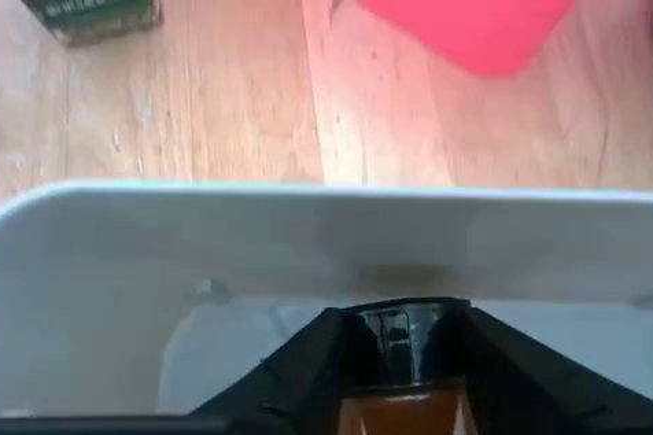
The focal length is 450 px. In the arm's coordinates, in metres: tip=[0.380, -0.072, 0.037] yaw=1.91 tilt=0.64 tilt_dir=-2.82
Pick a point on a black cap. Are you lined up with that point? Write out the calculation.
Black cap: pixel (394, 336)
Where the gripper would land if lowered straight down: (401, 323)
Error right in the image ≈ -0.004 m
Error up in the image ≈ -0.005 m
Image right, in the arm's axes = (cos(yaw), sin(yaw)) = (cos(1.91), sin(1.91)) = (-0.333, 0.943)
Image up, in the arm's axes = (-sin(yaw), cos(yaw)) = (-0.943, -0.333)
Move = error right × image right + error up × image up = -0.004 × (-0.333, 0.943) + (-0.005) × (-0.943, -0.333) = (0.006, -0.002) m
New position = tip + move = (0.380, -0.072) + (0.006, -0.002) = (0.386, -0.074) m
Length of the move = √(0.006² + (-0.002)²) = 0.006 m
Lined up (within 0.02 m)? 0.006 < 0.02, so yes
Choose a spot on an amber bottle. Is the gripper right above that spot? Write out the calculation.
Amber bottle: pixel (395, 432)
Where the gripper would land if lowered straight down: (401, 323)
Error right in the image ≈ -0.004 m
Error up in the image ≈ -0.023 m
Image right, in the arm's axes = (cos(yaw), sin(yaw)) = (cos(1.91), sin(1.91)) = (-0.333, 0.943)
Image up, in the arm's axes = (-sin(yaw), cos(yaw)) = (-0.943, -0.333)
Move = error right × image right + error up × image up = -0.004 × (-0.333, 0.943) + (-0.023) × (-0.943, -0.333) = (0.023, 0.004) m
New position = tip + move = (0.380, -0.072) + (0.023, 0.004) = (0.403, -0.068) m
Length of the move = √(0.023² + 0.004²) = 0.023 m
Lined up (within 0.02 m)? 0.023 ≥ 0.02, so no
